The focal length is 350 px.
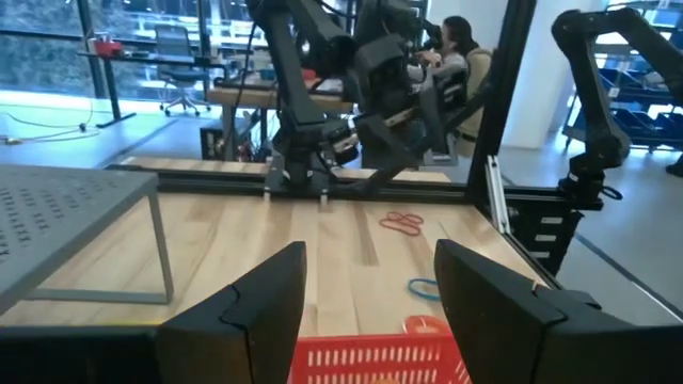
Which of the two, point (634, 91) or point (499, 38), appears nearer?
point (499, 38)

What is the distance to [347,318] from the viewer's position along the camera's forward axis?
0.391 metres

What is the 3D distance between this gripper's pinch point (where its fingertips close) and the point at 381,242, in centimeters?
44.4

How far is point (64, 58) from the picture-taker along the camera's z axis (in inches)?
156.25

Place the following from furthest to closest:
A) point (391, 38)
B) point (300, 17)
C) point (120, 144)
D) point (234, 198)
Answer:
point (120, 144)
point (234, 198)
point (300, 17)
point (391, 38)

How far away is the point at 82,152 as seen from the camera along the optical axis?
3089 millimetres

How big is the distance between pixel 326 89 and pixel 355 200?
1427 mm

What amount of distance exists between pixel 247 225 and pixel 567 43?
72.5cm

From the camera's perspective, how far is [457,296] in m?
0.090

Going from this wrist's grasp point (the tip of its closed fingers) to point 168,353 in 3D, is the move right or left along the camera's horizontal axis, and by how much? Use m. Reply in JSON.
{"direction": "left", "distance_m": 0.028}

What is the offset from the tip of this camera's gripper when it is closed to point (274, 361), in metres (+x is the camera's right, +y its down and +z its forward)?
(-0.025, 0.016, -0.037)

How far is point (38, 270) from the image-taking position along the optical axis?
0.199 metres

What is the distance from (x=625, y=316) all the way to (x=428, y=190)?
5.277ft

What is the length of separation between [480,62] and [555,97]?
7.685 feet

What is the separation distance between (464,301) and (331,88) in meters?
2.022

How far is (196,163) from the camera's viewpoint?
32.00 inches

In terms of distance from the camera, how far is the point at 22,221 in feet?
0.787

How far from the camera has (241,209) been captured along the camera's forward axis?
0.616 meters

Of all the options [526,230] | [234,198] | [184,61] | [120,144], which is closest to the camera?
[234,198]

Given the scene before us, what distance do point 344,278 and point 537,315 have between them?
0.407 meters

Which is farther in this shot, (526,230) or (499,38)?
(526,230)

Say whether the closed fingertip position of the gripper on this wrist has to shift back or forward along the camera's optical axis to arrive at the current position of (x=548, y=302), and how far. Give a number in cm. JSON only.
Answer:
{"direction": "back", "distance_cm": 4.4}

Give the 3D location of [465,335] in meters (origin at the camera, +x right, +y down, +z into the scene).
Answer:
(0.030, 0.035, 0.086)

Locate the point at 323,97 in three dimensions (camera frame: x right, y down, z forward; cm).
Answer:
(-10.5, -51.7, 182.9)

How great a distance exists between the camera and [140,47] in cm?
387.0

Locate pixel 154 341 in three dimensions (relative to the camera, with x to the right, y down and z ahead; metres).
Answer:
(-0.019, 0.015, 0.034)
